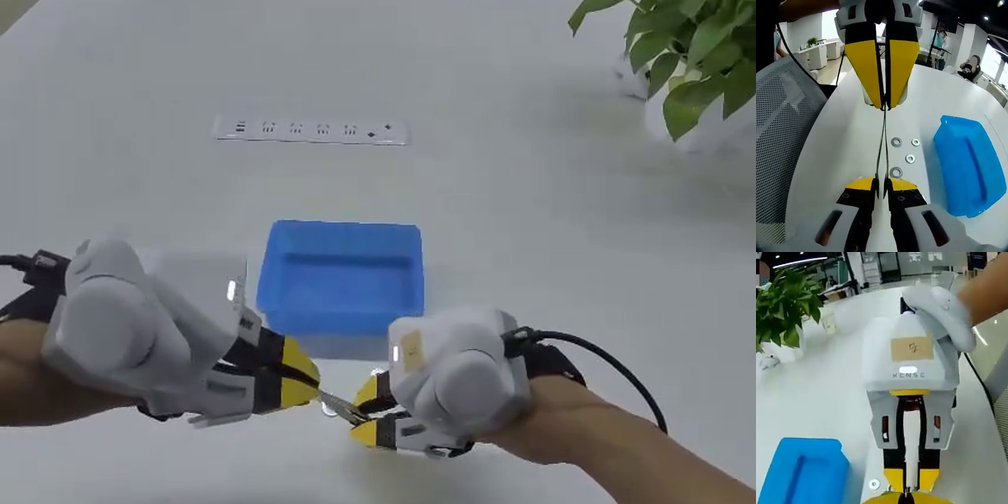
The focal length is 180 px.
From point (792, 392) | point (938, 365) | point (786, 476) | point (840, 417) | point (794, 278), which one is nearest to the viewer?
point (938, 365)

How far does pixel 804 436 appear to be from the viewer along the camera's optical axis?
327mm

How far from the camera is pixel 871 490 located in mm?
214

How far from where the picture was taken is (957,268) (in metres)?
4.733

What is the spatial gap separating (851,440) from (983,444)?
0.215 meters

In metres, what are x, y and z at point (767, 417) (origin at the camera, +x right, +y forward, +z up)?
(-0.310, 0.411, -0.089)

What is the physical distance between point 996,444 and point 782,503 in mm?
354

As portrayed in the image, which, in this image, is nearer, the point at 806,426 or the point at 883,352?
the point at 883,352

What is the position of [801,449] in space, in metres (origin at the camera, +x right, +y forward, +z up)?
(-0.139, 0.266, -0.112)

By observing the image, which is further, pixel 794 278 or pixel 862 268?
pixel 862 268

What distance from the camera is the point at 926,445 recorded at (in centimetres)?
16.4

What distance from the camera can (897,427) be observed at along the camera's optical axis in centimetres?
17.6

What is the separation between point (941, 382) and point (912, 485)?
17.5 centimetres

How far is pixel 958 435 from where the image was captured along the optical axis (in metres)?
0.253

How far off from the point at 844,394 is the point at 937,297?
334 millimetres

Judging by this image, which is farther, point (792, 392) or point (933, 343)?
point (792, 392)

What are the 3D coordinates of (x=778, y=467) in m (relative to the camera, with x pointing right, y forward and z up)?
(-0.172, 0.232, -0.132)

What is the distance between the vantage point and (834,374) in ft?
1.585

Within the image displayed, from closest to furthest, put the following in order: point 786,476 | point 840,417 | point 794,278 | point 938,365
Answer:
point 938,365 → point 786,476 → point 840,417 → point 794,278

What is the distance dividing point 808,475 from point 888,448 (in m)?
0.173

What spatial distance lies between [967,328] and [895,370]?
5.1cm

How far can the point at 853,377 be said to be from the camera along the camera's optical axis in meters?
0.449

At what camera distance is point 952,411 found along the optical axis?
0.295 m
